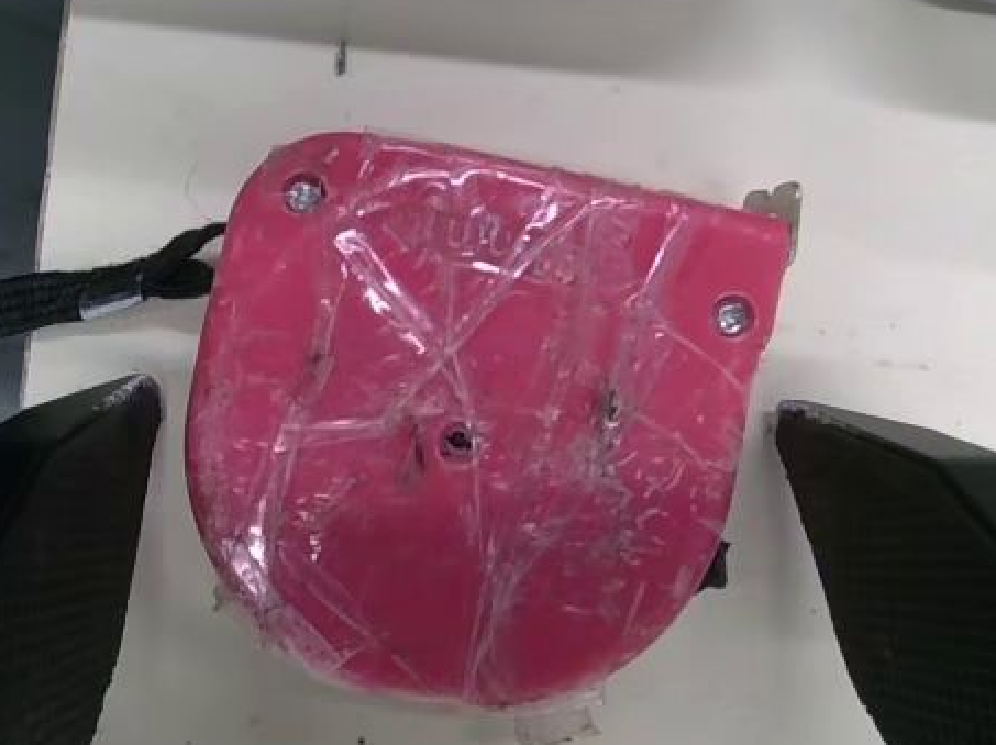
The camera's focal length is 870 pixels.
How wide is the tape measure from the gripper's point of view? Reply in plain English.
To grasp the tape measure, the gripper must open about 5.6 cm.

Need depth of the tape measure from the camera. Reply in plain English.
In camera coordinates, the tape measure has a depth of 8.6 cm.

